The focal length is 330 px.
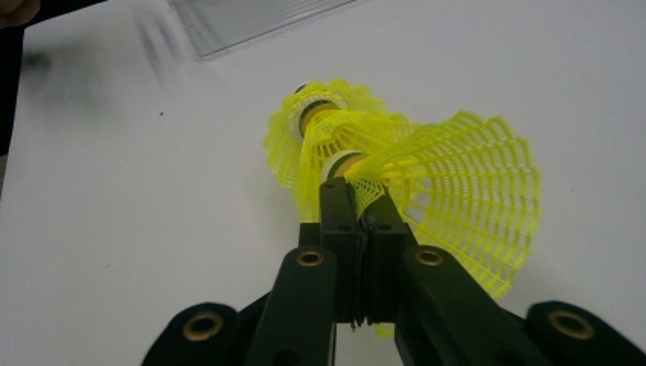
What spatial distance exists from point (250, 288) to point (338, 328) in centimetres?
4.5

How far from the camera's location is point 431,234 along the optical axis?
155 mm

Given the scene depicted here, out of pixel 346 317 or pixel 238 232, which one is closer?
pixel 346 317

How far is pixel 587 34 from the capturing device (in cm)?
25.1

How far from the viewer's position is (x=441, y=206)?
155 millimetres

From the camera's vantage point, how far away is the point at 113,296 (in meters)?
0.161

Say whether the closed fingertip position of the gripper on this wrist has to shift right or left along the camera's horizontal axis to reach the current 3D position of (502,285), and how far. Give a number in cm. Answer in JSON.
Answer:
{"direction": "right", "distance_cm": 6.0}

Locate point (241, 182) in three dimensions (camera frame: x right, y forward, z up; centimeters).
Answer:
(-4.8, 19.8, 0.0)

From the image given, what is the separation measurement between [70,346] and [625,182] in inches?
10.92

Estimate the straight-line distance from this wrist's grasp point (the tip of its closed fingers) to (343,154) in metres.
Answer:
0.040

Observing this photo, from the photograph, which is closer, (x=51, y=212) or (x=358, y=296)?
(x=358, y=296)

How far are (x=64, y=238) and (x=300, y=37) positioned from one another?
237 mm

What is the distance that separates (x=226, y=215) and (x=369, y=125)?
0.306 ft

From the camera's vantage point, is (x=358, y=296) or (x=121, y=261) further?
(x=121, y=261)

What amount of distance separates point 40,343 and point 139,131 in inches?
5.66

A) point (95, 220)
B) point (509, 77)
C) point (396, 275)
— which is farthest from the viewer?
point (509, 77)

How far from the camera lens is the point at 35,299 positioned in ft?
0.540

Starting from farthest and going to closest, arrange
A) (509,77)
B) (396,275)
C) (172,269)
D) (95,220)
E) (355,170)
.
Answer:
(509,77), (95,220), (172,269), (355,170), (396,275)

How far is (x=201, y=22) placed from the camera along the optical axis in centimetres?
34.7

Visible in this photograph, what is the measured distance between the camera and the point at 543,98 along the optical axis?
0.699 ft

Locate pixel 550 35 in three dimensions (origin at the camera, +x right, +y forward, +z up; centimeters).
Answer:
(17.8, 25.6, 11.5)

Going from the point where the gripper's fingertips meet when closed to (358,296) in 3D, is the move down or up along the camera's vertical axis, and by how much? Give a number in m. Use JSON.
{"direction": "down", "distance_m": 0.021}

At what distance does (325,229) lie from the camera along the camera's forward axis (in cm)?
8.0

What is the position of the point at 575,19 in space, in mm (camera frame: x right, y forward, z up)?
(205, 267, 133)

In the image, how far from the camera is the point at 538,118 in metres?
0.202

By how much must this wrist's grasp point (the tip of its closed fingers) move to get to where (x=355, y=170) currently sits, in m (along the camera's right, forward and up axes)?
(0.004, 0.021, 0.012)

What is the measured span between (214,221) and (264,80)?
133 mm
